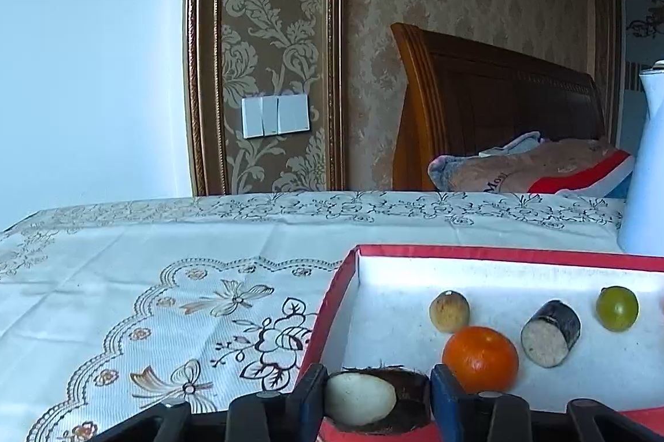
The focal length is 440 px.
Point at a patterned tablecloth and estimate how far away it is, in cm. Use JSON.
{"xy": [123, 290], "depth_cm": 34.7}
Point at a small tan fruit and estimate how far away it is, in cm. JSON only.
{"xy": [448, 311], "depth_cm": 28.9}
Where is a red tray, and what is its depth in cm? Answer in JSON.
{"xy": [522, 256], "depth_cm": 35.1}
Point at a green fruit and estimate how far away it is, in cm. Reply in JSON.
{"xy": [618, 309], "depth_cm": 28.1}
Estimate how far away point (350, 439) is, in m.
0.190
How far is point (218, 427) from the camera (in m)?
0.093
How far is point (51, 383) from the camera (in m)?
0.225
